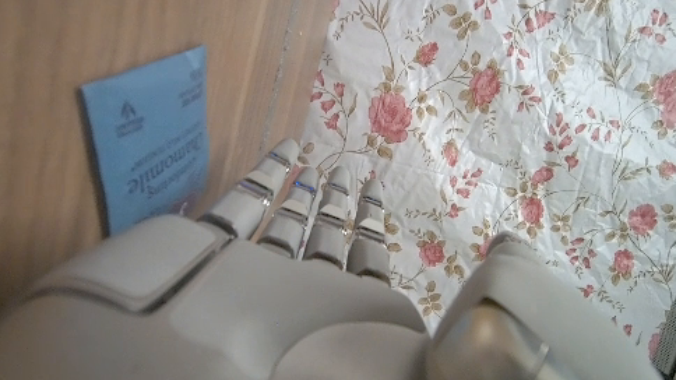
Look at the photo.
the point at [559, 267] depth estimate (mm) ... 595
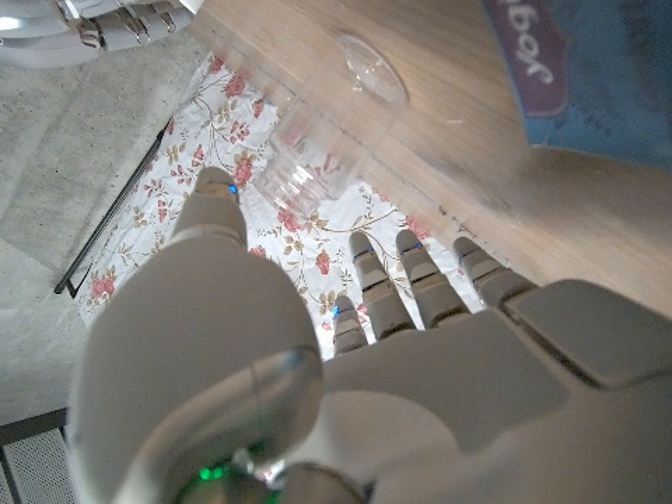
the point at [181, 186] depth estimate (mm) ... 837
